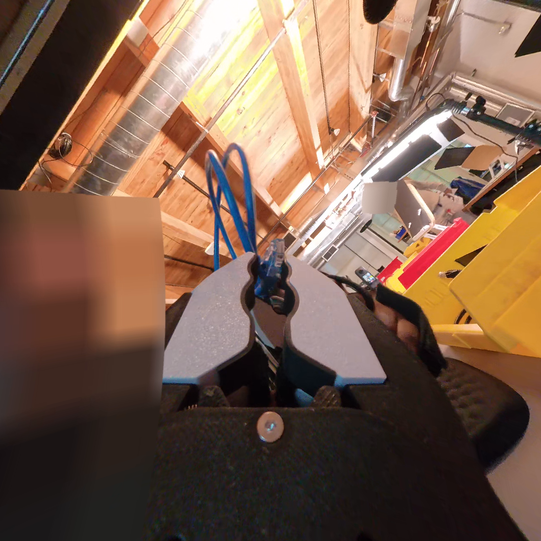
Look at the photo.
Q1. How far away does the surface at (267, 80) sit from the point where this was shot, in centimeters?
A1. Maybe 283.9 cm.

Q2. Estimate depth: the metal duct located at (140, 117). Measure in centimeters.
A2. Looks like 153.6 cm.

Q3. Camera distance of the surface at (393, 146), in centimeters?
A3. That's 77.5 cm.

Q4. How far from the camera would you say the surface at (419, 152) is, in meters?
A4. 0.735 m, roughly.

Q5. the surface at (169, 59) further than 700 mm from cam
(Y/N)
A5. Y

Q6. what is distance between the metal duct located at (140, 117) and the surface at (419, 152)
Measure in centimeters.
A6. That's roughly 170.9 cm.

